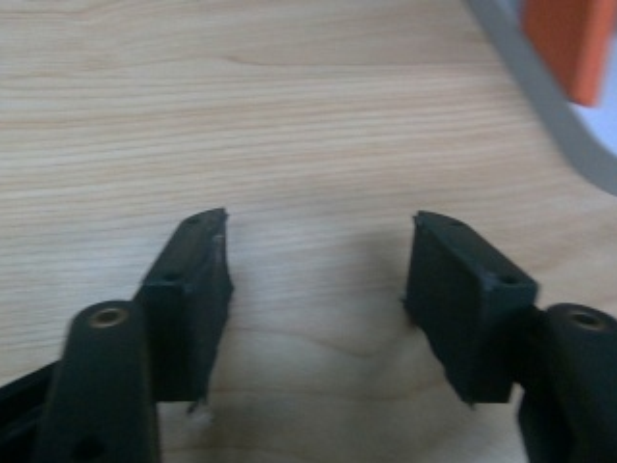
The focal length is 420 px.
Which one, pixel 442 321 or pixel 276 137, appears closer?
pixel 442 321

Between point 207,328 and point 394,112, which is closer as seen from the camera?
point 207,328

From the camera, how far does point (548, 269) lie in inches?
4.64

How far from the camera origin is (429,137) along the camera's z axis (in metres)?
0.137

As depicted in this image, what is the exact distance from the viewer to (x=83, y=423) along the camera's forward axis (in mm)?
46

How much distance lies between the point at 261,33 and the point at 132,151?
2.70 inches

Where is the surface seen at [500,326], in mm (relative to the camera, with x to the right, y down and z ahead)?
(32, 16, 72)

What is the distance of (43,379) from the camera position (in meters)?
0.061

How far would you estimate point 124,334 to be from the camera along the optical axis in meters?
0.060

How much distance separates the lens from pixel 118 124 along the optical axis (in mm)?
132

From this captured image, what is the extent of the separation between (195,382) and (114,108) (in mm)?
103

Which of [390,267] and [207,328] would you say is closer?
[207,328]

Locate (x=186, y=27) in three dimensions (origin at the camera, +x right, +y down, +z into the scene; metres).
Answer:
(-0.047, -0.077, 0.156)

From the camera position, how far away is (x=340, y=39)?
157 mm

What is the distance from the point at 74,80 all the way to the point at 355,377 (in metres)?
0.133

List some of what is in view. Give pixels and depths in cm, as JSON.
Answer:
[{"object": "orange post", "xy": [571, 45], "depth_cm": 12.7}]

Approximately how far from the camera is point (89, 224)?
4.49 inches

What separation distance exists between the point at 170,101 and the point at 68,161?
0.038 metres
